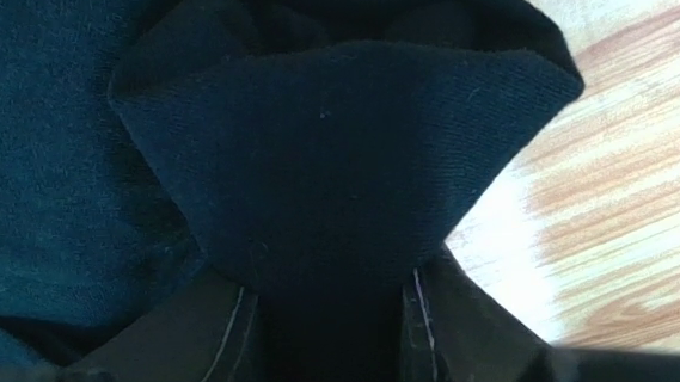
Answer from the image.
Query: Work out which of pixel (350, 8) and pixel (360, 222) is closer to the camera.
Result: Pixel (360, 222) is the nearer one.
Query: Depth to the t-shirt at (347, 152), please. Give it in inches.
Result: Around 4.4 inches.
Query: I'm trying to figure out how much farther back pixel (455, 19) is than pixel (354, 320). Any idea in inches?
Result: Around 0.8 inches deeper.
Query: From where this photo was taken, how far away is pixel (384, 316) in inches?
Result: Its depth is about 4.7 inches.
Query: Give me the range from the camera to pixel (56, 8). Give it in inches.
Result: I'd estimate 5.2 inches.
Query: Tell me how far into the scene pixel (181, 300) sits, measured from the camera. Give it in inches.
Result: It's about 3.9 inches away.
